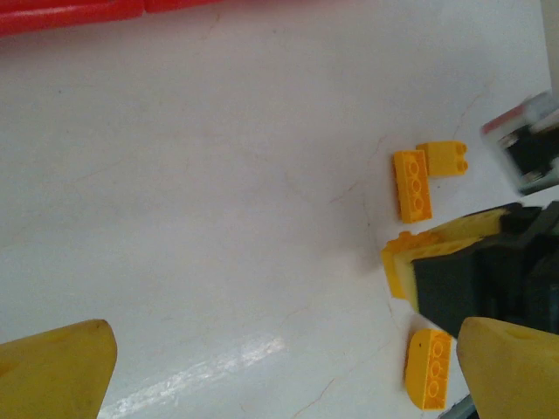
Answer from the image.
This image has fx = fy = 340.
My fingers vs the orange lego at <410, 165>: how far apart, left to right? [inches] My estimate is 4.5 in to the right.
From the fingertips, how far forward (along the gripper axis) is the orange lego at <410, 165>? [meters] 0.226 m more.
